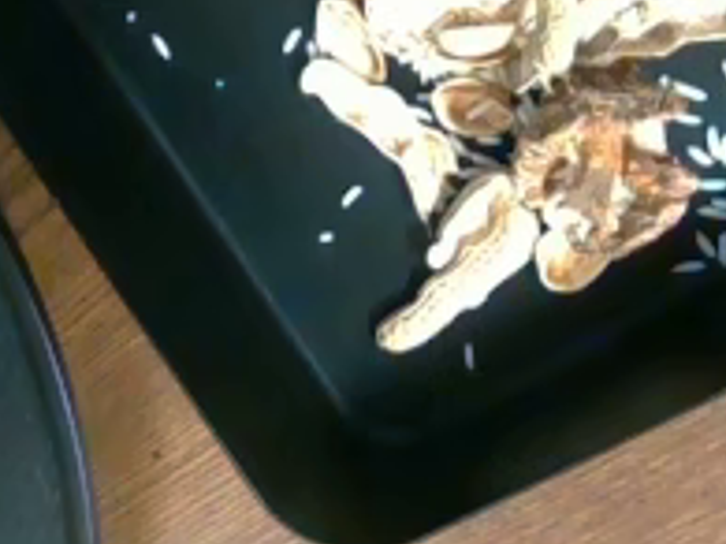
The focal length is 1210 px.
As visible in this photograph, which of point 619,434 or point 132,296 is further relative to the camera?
point 132,296

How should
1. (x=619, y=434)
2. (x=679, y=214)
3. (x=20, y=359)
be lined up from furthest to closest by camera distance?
(x=20, y=359) → (x=679, y=214) → (x=619, y=434)

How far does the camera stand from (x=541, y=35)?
246mm

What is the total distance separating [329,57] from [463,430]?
0.09 m

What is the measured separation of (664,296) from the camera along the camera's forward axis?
0.27 meters

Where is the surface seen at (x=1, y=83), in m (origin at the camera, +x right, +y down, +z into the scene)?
(-0.085, -0.044, 0.275)

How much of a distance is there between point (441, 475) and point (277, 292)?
5.8 cm

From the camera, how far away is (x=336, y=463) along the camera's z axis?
0.953 ft

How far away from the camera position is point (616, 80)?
24.9 cm

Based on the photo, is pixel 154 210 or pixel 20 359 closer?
pixel 154 210

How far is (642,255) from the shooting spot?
271 millimetres

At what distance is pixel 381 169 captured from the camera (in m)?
0.28

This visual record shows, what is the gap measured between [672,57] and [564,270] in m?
0.05

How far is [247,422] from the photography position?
0.28 m

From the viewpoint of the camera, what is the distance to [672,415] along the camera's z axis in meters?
0.24

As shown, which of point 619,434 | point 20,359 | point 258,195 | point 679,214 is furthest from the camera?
point 20,359

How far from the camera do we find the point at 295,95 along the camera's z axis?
278 millimetres

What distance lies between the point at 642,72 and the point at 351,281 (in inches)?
3.23

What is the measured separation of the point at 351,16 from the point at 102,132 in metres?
0.07

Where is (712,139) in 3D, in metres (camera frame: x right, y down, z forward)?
(0.073, -0.028, 0.260)

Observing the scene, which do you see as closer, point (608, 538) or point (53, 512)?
point (608, 538)

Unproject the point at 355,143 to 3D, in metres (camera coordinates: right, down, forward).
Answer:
(-0.002, -0.030, 0.279)

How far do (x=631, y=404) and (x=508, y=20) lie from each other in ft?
0.27
